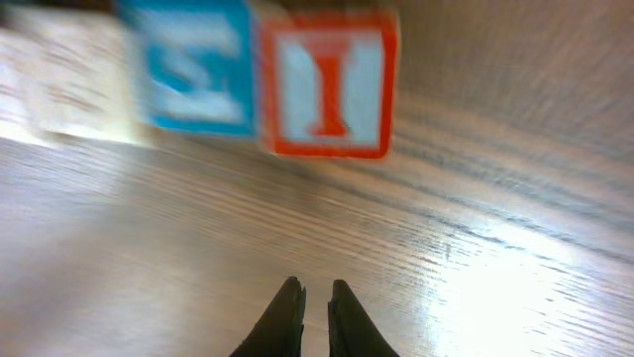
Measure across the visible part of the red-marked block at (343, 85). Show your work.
True size ≈ 2.8 cm
Endpoints: (263, 85), (393, 85)
Apparent size = 393 − 263 = 130 px
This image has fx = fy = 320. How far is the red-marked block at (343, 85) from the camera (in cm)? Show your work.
Depth = focal length × true size / apparent size = 320 × 2.8 / 130 = 6.9 cm
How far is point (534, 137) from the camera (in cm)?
9.1
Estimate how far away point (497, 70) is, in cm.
8.7
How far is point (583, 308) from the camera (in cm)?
10.8
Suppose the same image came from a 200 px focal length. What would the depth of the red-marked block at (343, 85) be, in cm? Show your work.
Depth = focal length × true size / apparent size = 200 × 2.8 / 130 = 4.3 cm
